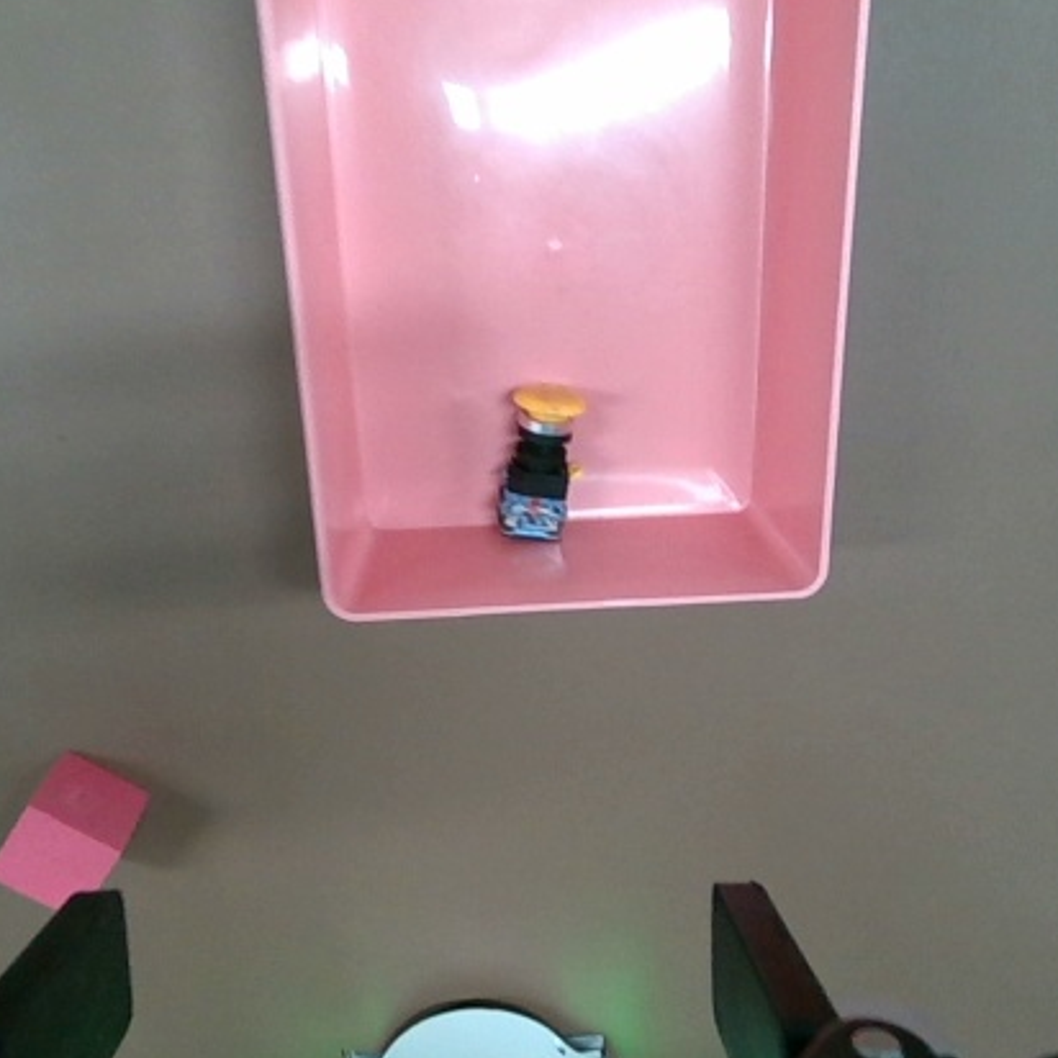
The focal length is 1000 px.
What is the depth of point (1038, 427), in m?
0.548
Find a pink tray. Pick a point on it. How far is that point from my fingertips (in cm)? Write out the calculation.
Where the fingertips would meet: pixel (420, 900), depth ≈ 16.4 cm
Pink tray: pixel (568, 137), depth ≈ 49.2 cm
Ahead = object depth − fingertip depth = 49.2 − 16.4 = 32.8 cm
Right of the fingertips ≈ 5.2 cm
Down from the fingertips ≈ -25.9 cm
Straight-line distance = √(ahead² + right² + down²) = √(32.8² + 5.2² + (-25.9)²) = 42.1 cm
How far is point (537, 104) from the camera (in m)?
0.486
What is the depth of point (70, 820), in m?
0.574
